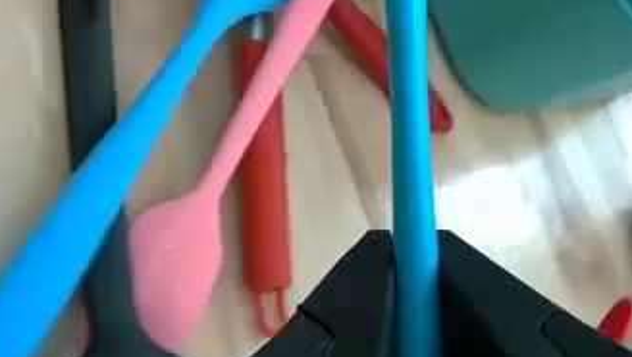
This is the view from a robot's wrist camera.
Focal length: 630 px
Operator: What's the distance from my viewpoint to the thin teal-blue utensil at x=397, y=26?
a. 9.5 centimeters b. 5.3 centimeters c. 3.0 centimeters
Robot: a.
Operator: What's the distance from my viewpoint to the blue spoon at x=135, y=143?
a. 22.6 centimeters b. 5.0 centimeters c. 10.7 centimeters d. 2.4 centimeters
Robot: a.
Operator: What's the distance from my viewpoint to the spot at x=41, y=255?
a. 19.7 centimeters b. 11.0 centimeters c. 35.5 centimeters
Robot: a.
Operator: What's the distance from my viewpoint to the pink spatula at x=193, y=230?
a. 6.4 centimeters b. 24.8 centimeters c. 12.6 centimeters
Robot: b.
